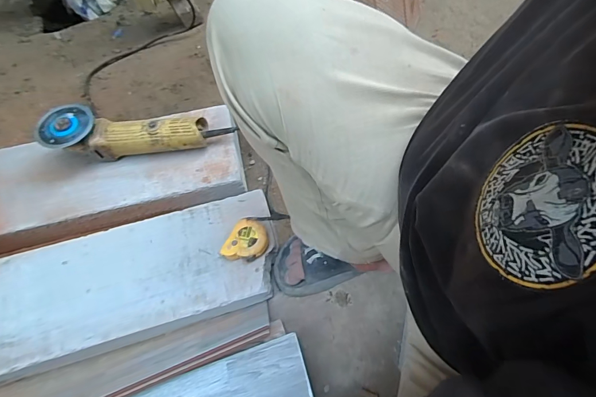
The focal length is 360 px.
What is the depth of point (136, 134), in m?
0.659
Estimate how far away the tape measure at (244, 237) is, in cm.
63.7
